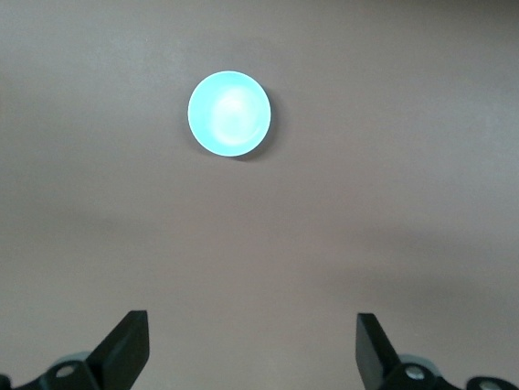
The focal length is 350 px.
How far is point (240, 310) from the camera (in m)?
0.60
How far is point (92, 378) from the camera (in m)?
0.11
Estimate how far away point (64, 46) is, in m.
0.55
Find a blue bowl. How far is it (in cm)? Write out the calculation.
Location: (228, 108)
Edges: (228, 71), (228, 156)
Size in the image = 156 - 71 = 85 px
True size ~ 12.2 cm
Depth = focal length * true size / size in the image = 350 * 12.2 / 85 = 50.2 cm
